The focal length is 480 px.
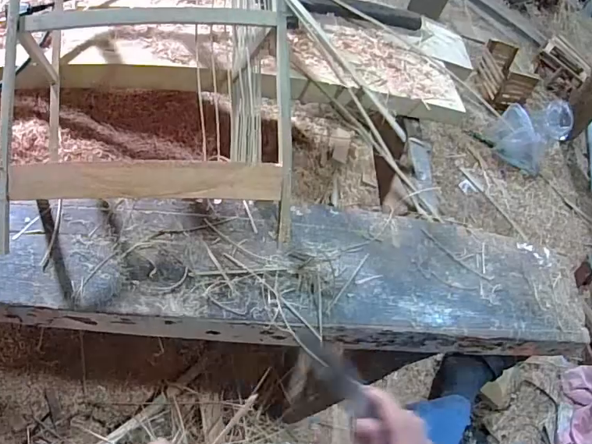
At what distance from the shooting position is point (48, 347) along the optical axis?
2.444 feet

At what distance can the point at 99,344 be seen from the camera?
0.77m

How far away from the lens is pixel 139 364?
79.7 centimetres

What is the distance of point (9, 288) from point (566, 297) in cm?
62.3

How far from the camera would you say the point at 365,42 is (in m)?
0.67

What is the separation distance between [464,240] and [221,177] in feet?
1.01

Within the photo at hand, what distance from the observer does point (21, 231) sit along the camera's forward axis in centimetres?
36.8

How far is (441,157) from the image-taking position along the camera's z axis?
1397 mm

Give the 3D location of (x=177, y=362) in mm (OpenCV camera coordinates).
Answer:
(-208, 250, 810)

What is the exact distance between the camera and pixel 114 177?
1.079 ft

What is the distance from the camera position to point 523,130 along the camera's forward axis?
4.587 feet

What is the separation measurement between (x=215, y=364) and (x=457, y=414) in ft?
1.60

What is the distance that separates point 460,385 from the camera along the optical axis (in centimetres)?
96.5

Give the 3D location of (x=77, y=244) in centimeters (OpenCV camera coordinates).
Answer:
(-18.5, 1.7, 37.9)

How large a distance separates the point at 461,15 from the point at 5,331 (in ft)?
7.30

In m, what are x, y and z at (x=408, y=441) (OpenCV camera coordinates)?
(0.089, 0.151, 0.314)
